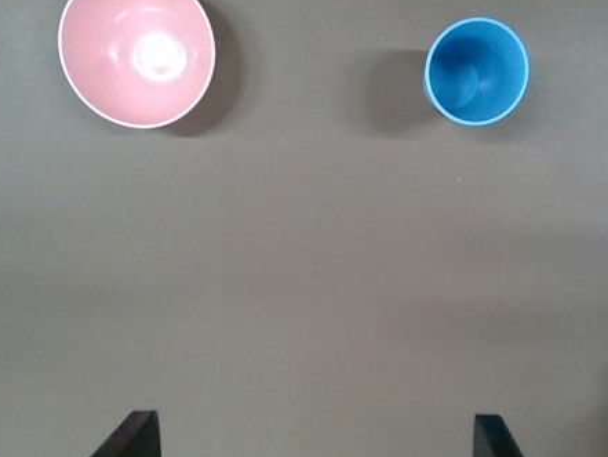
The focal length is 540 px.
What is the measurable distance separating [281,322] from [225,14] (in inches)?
12.42

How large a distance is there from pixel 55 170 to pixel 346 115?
0.298 metres

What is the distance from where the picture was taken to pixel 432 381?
58.0 centimetres

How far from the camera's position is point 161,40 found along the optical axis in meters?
0.520

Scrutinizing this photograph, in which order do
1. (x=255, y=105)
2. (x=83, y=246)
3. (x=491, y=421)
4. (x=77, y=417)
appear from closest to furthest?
(x=491, y=421)
(x=255, y=105)
(x=83, y=246)
(x=77, y=417)

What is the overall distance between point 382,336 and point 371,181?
0.553ft

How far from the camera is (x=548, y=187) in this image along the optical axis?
53.0 centimetres

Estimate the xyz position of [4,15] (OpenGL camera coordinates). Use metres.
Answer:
(-0.284, 0.203, -0.537)

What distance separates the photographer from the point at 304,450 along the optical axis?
60.8cm

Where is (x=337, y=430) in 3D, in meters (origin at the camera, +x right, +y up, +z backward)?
(0.038, -0.228, -0.600)

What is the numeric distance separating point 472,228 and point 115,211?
14.52 inches

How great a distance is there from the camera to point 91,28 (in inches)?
19.62

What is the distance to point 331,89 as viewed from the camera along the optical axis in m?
0.528

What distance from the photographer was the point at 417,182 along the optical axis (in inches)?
21.23

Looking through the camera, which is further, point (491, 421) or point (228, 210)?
point (228, 210)

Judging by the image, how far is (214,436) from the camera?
611 mm

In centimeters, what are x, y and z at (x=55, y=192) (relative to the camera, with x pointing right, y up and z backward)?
(-25.0, 3.6, -56.8)

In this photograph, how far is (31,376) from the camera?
610 mm

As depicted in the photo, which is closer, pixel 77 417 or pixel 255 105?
pixel 255 105

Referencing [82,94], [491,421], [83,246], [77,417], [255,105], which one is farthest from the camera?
[77,417]

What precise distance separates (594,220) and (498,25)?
0.249 metres

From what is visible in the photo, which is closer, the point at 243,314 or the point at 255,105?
the point at 255,105

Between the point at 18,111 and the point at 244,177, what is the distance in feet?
0.755
